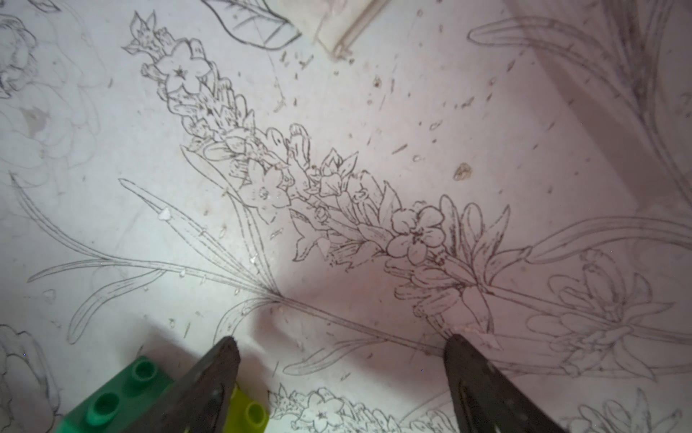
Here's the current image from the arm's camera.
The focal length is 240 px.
the spot at pixel (484, 68) further than 2 inches from cam
Answer:
yes
Find the distance between the spot at pixel (70, 18) and the spot at pixel (484, 68). Round it.
Answer:
~6 inches
Quick one: depth of the spot at pixel (85, 123)? Round it.
Answer:
~4 inches
Compute the depth of the spot at pixel (112, 358) in camera coordinates. Round it.
Answer:
~5 inches
